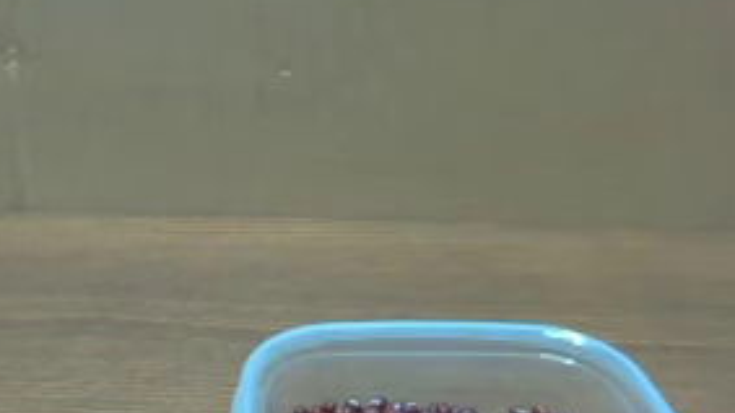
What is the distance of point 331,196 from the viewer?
62.7cm

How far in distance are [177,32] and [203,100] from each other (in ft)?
0.163

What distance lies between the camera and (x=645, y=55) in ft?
1.995

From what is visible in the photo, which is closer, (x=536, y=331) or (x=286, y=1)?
(x=536, y=331)

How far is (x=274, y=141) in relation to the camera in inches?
23.86

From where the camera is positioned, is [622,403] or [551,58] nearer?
[622,403]

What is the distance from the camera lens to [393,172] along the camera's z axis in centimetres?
62.5

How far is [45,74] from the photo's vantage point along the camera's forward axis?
57.0cm

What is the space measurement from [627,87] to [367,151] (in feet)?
0.614

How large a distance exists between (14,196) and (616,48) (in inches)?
17.41

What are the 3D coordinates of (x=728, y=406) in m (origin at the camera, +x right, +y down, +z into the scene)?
(0.184, 0.103, 0.448)

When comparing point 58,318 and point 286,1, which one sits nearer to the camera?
point 58,318

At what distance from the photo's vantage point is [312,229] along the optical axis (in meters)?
0.613

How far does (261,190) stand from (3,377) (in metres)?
0.250

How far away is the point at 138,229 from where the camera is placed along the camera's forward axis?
593 millimetres

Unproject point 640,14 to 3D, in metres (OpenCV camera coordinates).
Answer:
(0.182, -0.129, 0.597)

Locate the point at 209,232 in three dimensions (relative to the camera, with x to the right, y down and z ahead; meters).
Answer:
(-0.114, 0.019, 0.596)

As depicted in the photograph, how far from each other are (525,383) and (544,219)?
306 mm

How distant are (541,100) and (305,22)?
0.176 metres

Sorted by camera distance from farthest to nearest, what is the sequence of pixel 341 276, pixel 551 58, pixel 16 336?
pixel 551 58 > pixel 341 276 > pixel 16 336

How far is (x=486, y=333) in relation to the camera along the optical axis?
35.6 centimetres

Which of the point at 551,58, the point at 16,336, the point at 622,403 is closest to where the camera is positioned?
the point at 622,403

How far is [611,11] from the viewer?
59.4 cm
